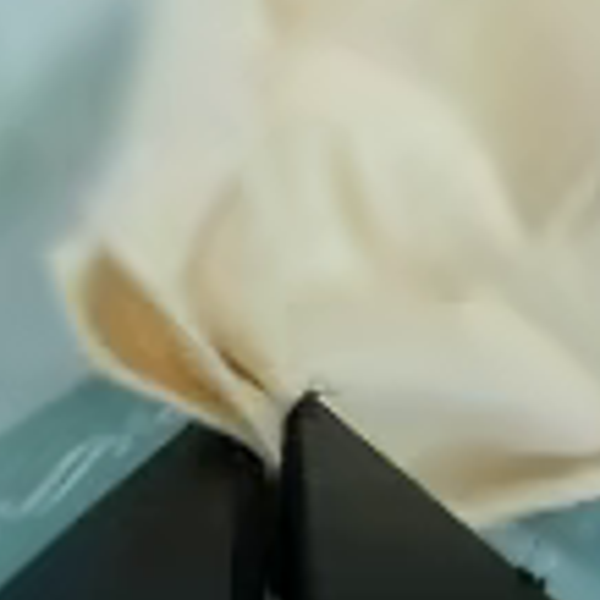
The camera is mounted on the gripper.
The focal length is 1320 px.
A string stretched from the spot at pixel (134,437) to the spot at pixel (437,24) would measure 11.8 centimetres.
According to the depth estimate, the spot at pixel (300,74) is 28.9 centimetres from the camera.
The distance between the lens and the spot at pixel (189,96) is 27.5 centimetres.
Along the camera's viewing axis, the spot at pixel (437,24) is 30.5 centimetres out.
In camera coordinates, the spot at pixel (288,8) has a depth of 28.2 centimetres.
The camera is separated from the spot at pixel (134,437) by 30.4 centimetres.
